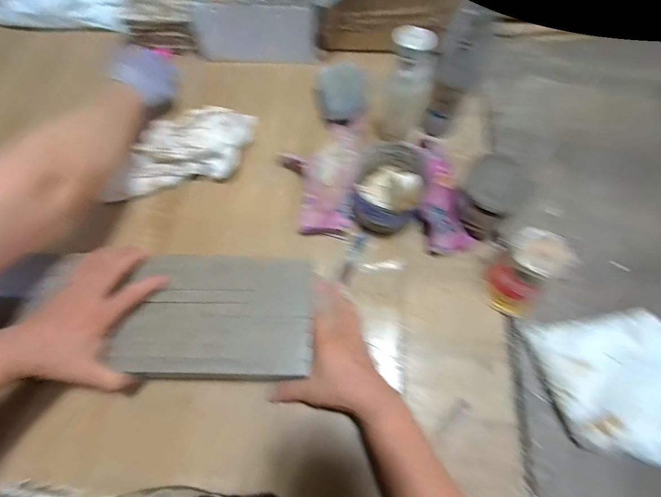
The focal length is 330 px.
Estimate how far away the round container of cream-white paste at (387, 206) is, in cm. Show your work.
Opposite edges: (388, 142), (388, 235)
Real span: about 13.3 cm
Apparent span = 235 - 142 = 93 px
Distance = focal length * real span / apparent span = 330 * 13.3 / 93 = 47.2 cm
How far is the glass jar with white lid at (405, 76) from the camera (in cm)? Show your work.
Opposite edges: (416, 26), (396, 140)
Real span: about 17.5 cm
Apparent span = sqrt((416 - 396)^2 + (140 - 26)^2) = 116 px
Distance = focal length * real span / apparent span = 330 * 17.5 / 116 = 49.8 cm
